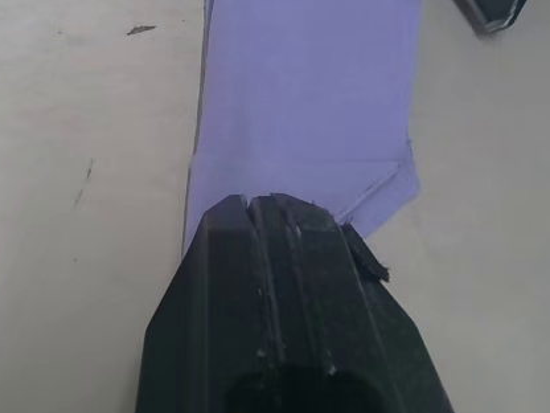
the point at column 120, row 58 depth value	11 centimetres
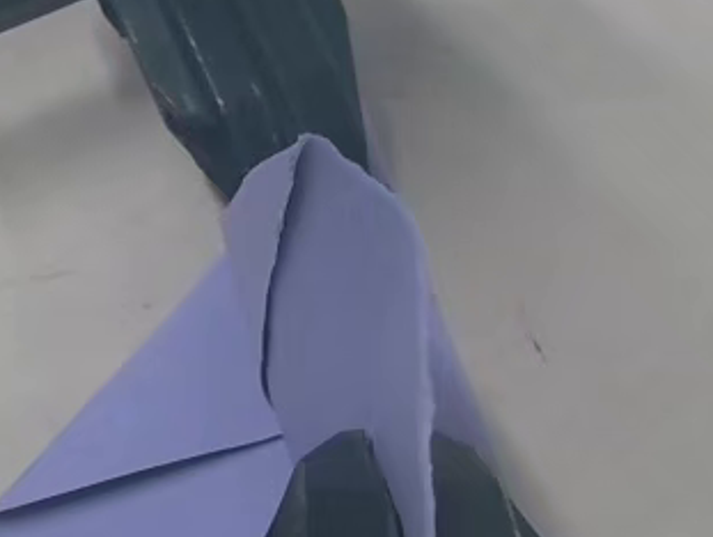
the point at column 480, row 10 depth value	19 centimetres
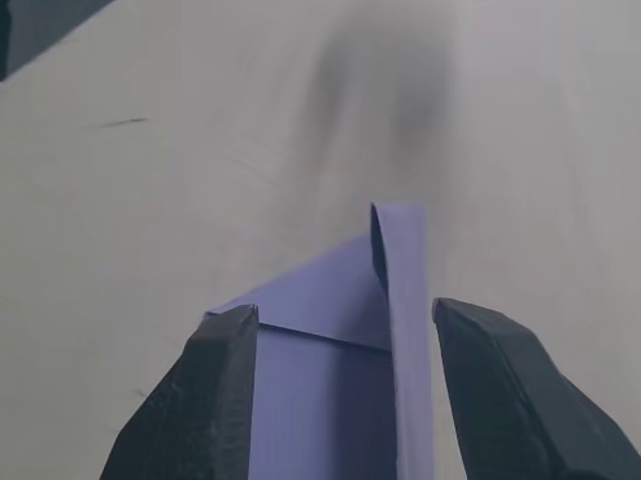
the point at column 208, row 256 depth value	14 centimetres
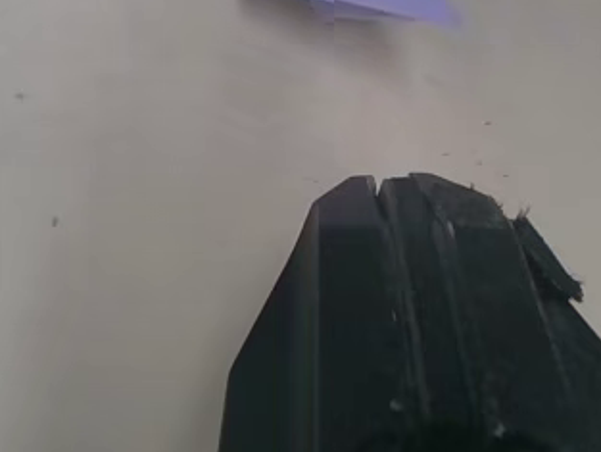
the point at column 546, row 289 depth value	7 centimetres
